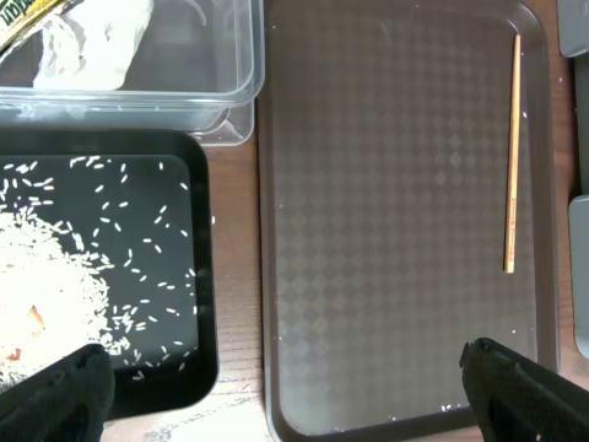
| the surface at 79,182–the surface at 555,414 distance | 29.7 cm. |
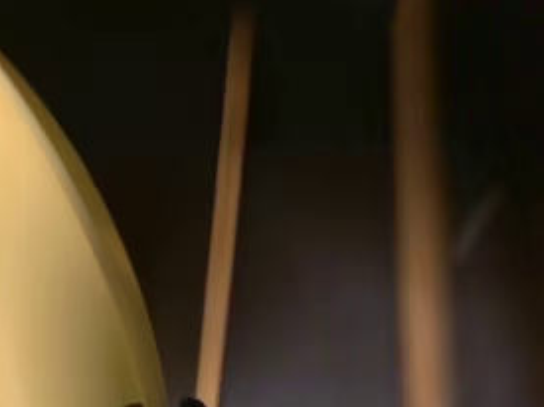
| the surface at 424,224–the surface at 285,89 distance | 5.7 cm. |
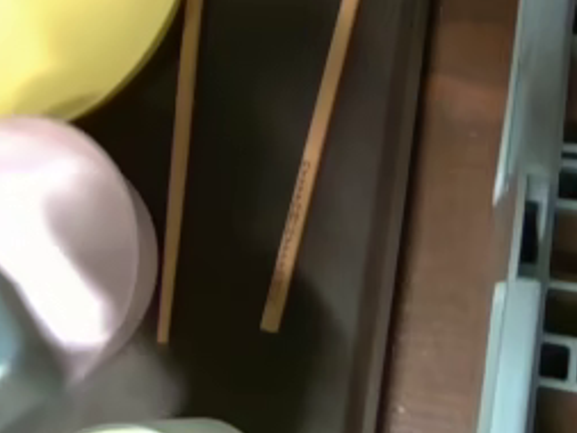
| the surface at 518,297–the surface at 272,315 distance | 13.5 cm. |
